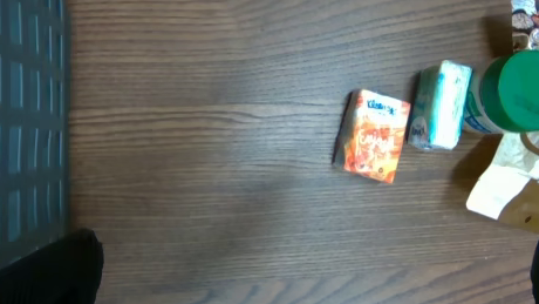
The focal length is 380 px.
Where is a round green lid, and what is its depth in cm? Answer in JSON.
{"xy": [525, 92], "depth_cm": 29.9}
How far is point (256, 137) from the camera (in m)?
0.348
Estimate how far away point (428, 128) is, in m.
0.329
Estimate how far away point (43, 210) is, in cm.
24.8
